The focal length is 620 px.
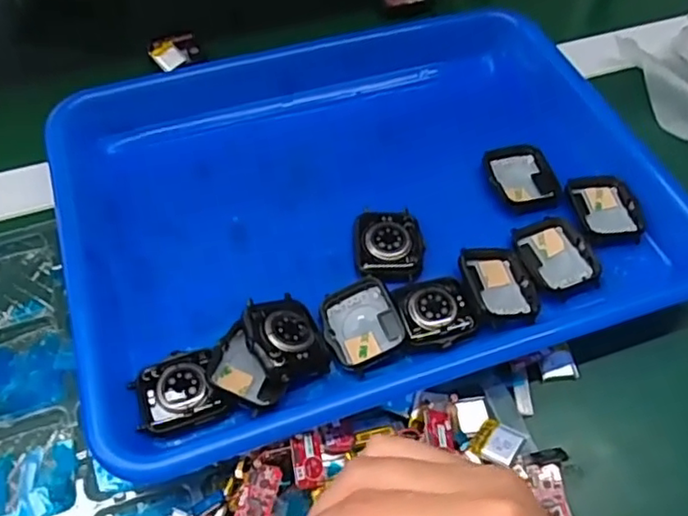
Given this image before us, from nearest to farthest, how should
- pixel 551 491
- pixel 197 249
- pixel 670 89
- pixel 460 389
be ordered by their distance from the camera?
pixel 551 491 → pixel 460 389 → pixel 197 249 → pixel 670 89

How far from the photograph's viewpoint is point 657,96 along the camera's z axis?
0.426m

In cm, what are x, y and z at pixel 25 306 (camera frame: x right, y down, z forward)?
(-17.3, 2.7, 33.6)

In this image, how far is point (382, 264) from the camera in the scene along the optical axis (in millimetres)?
332

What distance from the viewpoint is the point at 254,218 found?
1.193 feet

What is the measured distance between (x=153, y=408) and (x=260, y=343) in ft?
0.187

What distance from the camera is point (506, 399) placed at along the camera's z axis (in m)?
0.306

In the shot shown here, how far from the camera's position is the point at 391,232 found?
33.9cm

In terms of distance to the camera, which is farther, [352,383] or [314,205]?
[314,205]

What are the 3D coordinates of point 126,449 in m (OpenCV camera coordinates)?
(-0.093, 0.082, 0.266)

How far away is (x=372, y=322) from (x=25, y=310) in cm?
18.8

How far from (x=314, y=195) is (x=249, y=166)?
4.6 cm

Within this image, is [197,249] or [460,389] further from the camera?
[197,249]

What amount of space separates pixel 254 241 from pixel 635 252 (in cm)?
21.3

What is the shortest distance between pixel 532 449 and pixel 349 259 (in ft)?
0.431

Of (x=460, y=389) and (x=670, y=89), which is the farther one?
(x=670, y=89)

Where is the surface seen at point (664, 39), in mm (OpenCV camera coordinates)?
(236, -161, 464)

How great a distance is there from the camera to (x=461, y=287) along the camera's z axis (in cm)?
32.5

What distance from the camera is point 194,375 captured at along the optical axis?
0.948 feet

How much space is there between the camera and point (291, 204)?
372 millimetres

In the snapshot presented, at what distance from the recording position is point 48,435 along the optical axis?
30.1cm

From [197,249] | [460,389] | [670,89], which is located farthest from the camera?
[670,89]

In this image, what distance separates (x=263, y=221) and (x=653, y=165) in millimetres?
227
